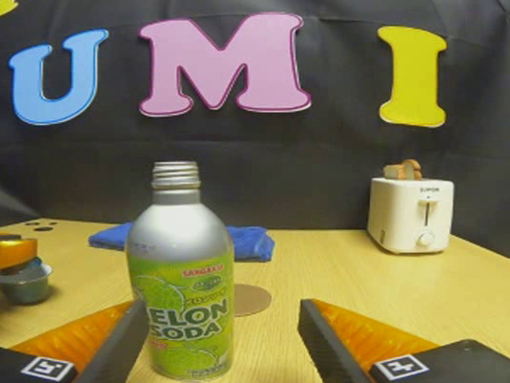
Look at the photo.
Q1. Can I get the width of the bottle in mm?
A1. 66 millimeters.

Q2. Which one is less deep in the scene, the bottle or the towel?
A2. The bottle.

